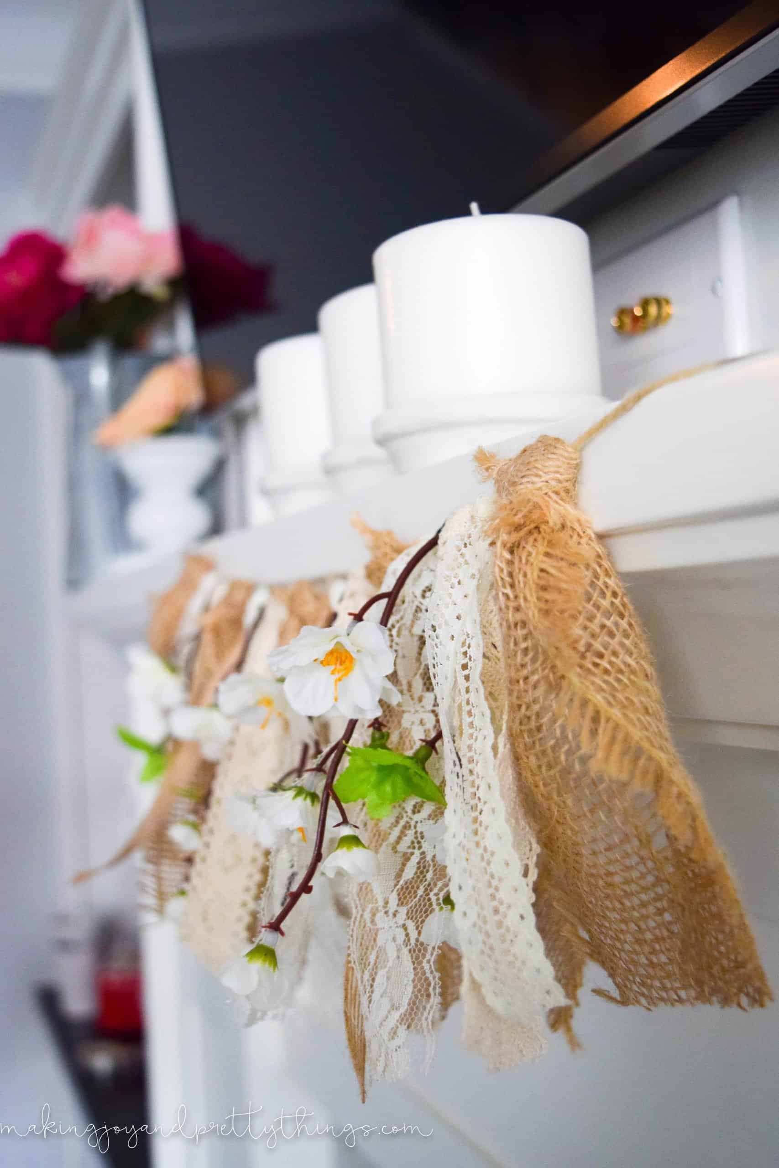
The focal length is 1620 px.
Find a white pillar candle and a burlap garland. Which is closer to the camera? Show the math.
White pillar candle: pixel (483, 331), depth ≈ 61.7 cm
Burlap garland: pixel (603, 765), depth ≈ 46.8 cm
Compare the depths: 46.8 < 61.7
Closer to the camera: burlap garland
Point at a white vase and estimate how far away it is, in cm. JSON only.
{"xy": [168, 489], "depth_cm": 136.2}
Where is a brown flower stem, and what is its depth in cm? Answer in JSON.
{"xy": [341, 752], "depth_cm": 54.3}
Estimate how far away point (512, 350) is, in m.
0.62
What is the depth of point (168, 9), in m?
1.07
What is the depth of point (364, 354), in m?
0.74
